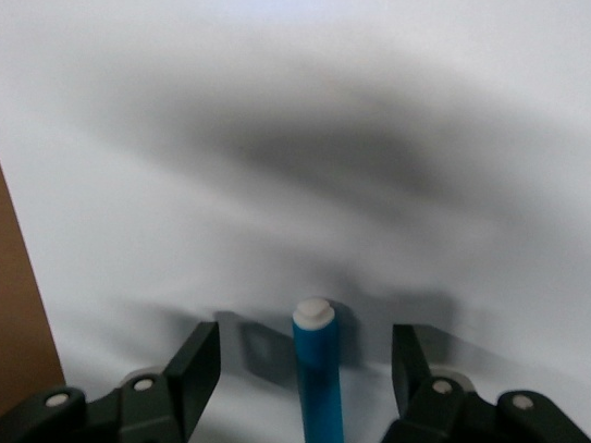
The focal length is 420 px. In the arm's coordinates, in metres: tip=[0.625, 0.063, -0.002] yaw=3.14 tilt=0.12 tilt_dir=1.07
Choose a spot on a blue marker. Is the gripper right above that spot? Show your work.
Blue marker: pixel (318, 386)
Going straight down, the gripper lands at: (309, 344)
Error right in the image ≈ 0.004 m
Error up in the image ≈ -0.010 m
Image right, in the arm's axes = (cos(yaw), sin(yaw)) = (cos(3.14), sin(3.14)) = (-1.000, 0.002)
Image up, in the arm's axes = (-sin(yaw), cos(yaw)) = (-0.002, -1.000)
Move = error right × image right + error up × image up = 0.004 × (-1.000, 0.002) + (-0.010) × (-0.002, -1.000) = (-0.004, 0.010) m
New position = tip + move = (0.625, 0.063) + (-0.004, 0.010) = (0.621, 0.073) m
Distance to move = √((-0.004)² + 0.010²) = 0.011 m
Lined up (within 0.02 m)? 0.011 < 0.02, so yes
